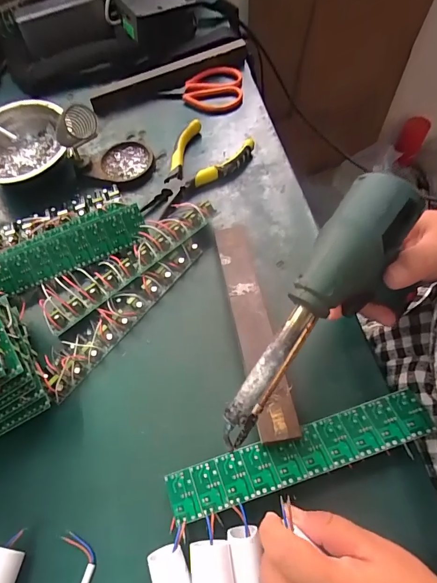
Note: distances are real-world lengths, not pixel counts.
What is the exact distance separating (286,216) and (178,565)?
1.077 feet

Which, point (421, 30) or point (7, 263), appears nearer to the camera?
point (7, 263)

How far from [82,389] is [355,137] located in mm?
893

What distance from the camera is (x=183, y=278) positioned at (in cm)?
36.5

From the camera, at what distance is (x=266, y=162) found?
42.9 cm

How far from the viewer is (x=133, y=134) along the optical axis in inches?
18.04

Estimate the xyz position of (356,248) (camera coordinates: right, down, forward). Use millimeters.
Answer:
(77, -23, 215)

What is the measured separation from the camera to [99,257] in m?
0.365

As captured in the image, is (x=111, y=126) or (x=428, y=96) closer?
(x=111, y=126)

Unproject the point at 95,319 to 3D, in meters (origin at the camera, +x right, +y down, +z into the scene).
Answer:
(-0.119, 0.028, 0.335)

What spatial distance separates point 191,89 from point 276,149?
0.138 metres

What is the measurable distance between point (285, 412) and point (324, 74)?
0.754 metres

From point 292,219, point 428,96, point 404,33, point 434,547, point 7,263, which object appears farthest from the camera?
point 428,96

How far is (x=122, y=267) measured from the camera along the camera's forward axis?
348 mm

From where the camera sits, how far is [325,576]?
185 mm

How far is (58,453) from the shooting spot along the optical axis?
0.291m

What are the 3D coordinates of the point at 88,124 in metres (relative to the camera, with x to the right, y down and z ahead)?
(-0.124, -0.155, 0.345)

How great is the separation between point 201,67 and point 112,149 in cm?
15.3

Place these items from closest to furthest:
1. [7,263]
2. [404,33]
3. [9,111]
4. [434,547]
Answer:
[434,547]
[7,263]
[9,111]
[404,33]

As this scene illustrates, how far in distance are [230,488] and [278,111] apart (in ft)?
2.664

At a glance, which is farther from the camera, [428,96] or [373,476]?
[428,96]

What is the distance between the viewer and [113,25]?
1.608 feet

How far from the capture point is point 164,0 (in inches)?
18.46
